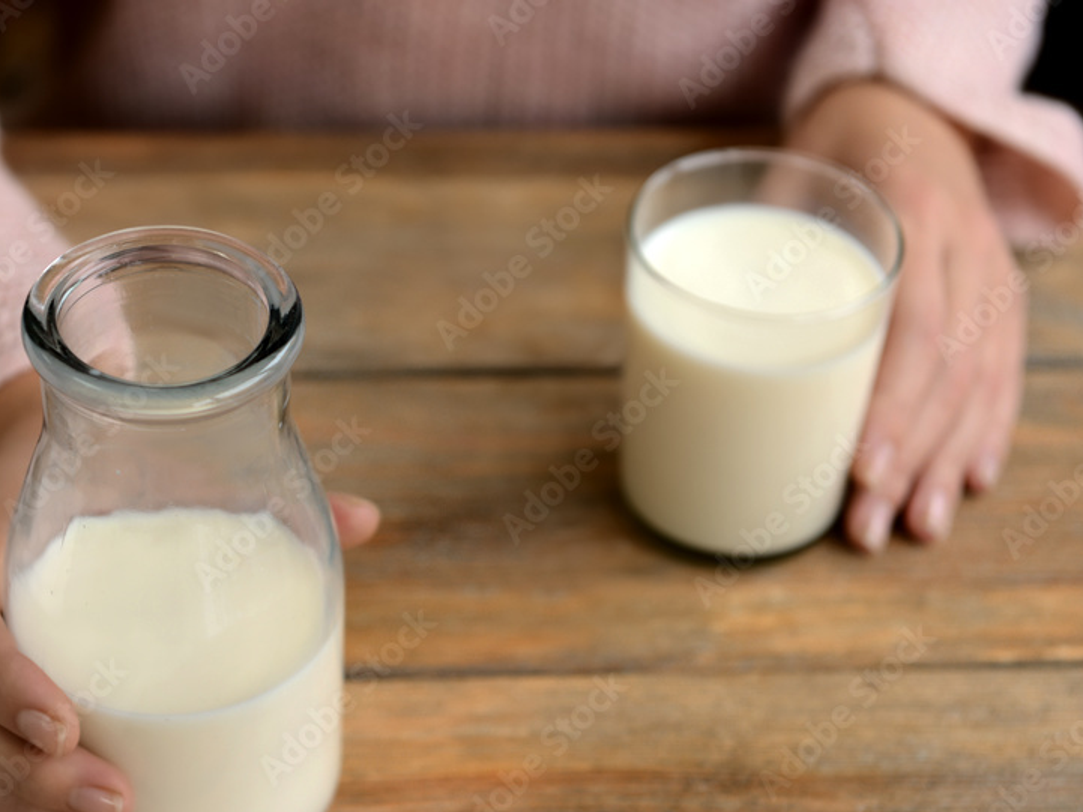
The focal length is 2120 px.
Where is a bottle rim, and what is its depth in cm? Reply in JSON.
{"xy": [161, 252], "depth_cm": 47.5}
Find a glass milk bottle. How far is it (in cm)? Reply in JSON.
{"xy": [182, 551], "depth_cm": 48.5}
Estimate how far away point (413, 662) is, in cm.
59.0
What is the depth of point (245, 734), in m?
0.494
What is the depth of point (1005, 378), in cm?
67.0
